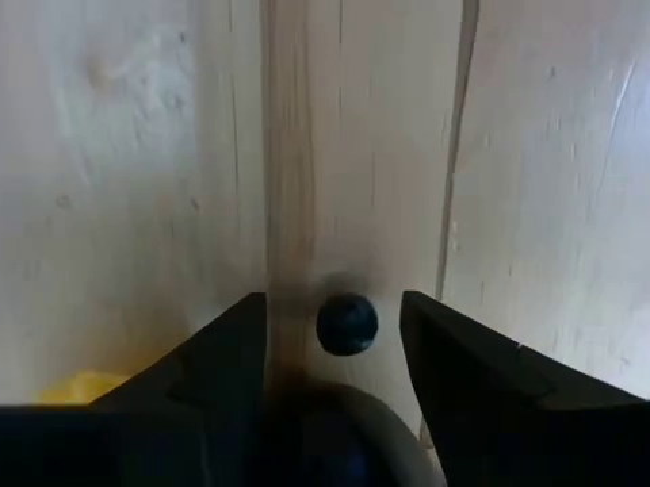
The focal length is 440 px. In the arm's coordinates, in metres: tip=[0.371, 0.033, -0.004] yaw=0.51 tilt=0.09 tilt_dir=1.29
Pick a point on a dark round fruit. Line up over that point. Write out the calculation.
Dark round fruit: at (347, 322)
Going straight down, the gripper lands at: (343, 316)
Error right in the image ≈ 0.001 m
Error up in the image ≈ 0.000 m
Image right, in the arm's axes = (cos(yaw), sin(yaw)) = (cos(0.51), sin(0.51)) = (0.873, 0.488)
Image up, in the arm's axes = (-sin(yaw), cos(yaw)) = (-0.488, 0.873)
Move = error right × image right + error up × image up = 0.001 × (0.873, 0.488) + 0.000 × (-0.488, 0.873) = (0.001, 0.000) m
New position = tip + move = (0.371, 0.033) + (0.001, 0.000) = (0.372, 0.033) m
Distance to move = √(0.001² + 0.000²) = 0.001 m
Lined up before the move (within 0.02 m)? 0.001 < 0.02, so yes
